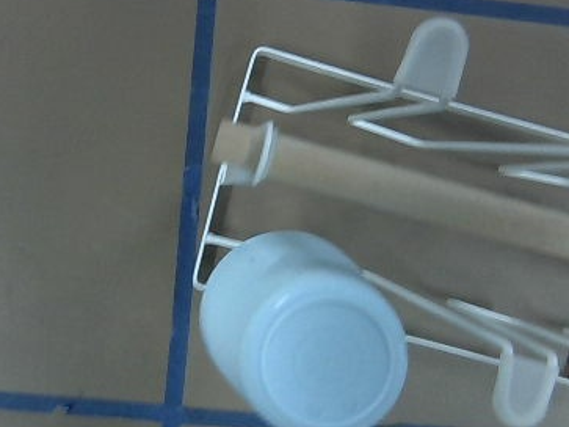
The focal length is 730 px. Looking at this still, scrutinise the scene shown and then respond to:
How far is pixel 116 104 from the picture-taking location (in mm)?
384

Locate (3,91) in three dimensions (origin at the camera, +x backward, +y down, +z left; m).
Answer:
(-0.375, -0.064, 0.148)

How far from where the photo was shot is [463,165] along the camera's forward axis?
1.340 feet

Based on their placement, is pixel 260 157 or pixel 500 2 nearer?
pixel 260 157

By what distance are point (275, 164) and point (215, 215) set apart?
17.3 cm

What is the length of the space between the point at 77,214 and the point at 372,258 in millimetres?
161

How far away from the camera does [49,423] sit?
1.257 feet

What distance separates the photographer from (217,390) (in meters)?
0.395

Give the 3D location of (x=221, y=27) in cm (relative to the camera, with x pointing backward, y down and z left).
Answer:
(-39.0, -9.9, 3.4)

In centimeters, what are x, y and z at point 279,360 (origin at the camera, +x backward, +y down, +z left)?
(-23.6, 4.7, 0.2)

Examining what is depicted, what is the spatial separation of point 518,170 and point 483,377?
0.381 feet

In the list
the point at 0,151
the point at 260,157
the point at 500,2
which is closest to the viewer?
the point at 260,157

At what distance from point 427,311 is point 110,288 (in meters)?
0.174

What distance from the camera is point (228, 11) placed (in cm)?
39.0

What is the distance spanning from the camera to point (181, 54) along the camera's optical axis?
0.388 m

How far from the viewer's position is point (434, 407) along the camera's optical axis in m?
0.412

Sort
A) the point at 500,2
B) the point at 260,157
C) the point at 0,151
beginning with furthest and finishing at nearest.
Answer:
1. the point at 500,2
2. the point at 0,151
3. the point at 260,157

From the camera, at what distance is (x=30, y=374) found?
0.381m

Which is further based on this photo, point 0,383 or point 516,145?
point 516,145

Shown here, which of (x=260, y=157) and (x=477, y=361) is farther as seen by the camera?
(x=477, y=361)

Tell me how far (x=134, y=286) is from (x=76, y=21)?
0.144m

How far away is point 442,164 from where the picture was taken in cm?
40.7

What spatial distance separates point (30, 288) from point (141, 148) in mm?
96
